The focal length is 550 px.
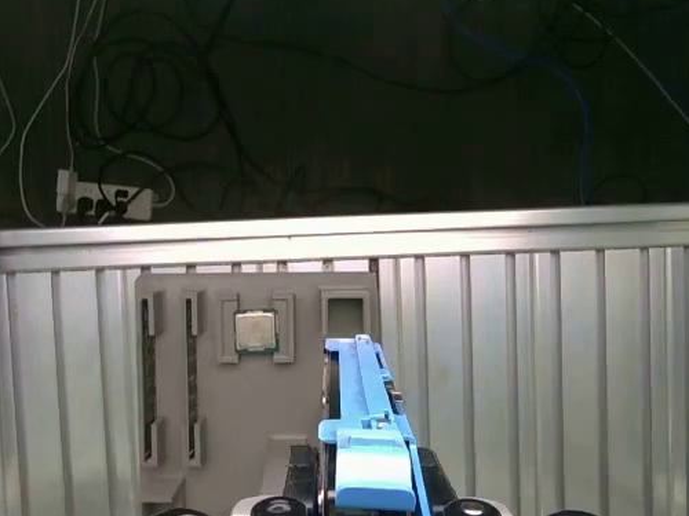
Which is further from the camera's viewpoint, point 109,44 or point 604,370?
point 109,44

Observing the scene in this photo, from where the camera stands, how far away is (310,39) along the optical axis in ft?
4.228

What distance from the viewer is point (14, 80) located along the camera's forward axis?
1.267 m

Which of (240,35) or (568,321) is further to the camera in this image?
(240,35)

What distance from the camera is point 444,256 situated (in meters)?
0.479

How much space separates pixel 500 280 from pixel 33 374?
0.418 meters

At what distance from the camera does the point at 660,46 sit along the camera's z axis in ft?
4.381

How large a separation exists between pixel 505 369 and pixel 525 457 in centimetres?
8.2

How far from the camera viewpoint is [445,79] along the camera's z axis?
1311mm

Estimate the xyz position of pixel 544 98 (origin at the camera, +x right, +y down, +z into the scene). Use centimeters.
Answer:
(48.4, -38.7, 132.7)

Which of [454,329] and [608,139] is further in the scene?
[608,139]

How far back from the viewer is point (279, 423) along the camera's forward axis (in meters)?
0.468

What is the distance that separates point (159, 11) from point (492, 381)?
3.915ft

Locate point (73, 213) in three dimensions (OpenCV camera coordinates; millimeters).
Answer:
(-640, -105, 1266)

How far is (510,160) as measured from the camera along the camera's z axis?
132.9cm

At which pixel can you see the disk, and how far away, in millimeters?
(371, 447), 130 millimeters

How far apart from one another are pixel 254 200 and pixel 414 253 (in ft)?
2.863

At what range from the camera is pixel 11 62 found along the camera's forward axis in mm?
1266
